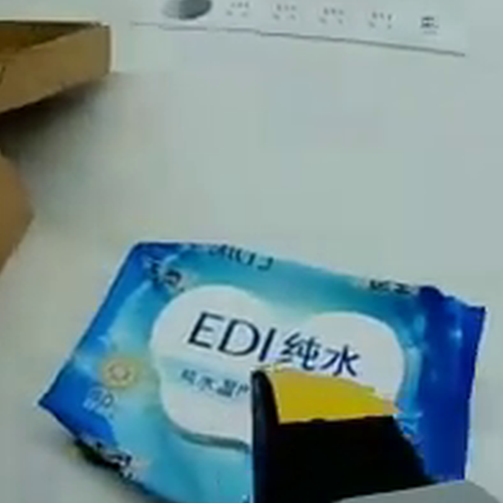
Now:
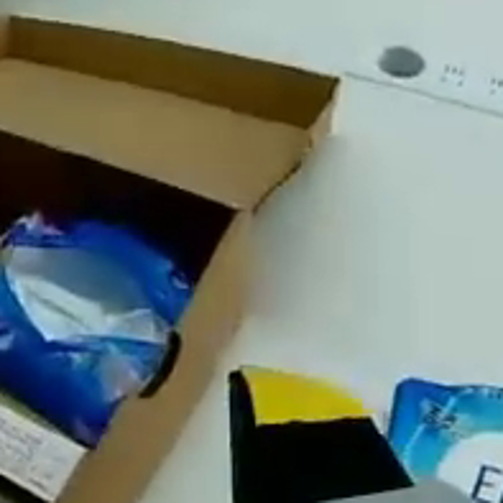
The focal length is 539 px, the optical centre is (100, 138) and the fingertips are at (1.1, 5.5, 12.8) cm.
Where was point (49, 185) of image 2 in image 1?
out of view
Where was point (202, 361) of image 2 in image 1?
out of view
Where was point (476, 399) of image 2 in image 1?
[196, 255]
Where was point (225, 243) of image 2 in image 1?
out of view
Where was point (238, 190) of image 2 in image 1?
out of view
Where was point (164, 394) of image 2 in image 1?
out of view
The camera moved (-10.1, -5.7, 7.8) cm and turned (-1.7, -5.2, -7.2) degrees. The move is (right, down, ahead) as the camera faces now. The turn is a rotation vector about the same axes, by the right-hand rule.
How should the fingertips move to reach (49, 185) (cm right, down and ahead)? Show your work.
Match in image 1: out of view, so can't triangulate
Estimated depth ≈ 30.5 cm
Right of the camera = (x - centre x) * depth / focal length = (49 - 100) * 30.5 / 539 = -2.9 cm
Down from the camera = (y - centre y) * depth / focal length = (185 - 138) * 30.5 / 539 = 2.7 cm
From the fingertips = (right, down, depth) - fingertips = (-2.9, 2.7, 30.5) - (1.1, 5.5, 12.8) = (-4.0, -2.8, 17.7) cm
Between the fingers? no
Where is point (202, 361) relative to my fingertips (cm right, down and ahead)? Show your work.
Match in image 1: out of view, so can't triangulate
Estimated depth ≈ 22.7 cm
Right of the camera ≈ 4.7 cm
Down from the camera ≈ 10.2 cm
From the fingertips = (right, down, depth) - fingertips = (4.7, 10.2, 22.7) - (1.1, 5.5, 12.8) = (3.6, 4.7, 9.9) cm
Between the fingers? no
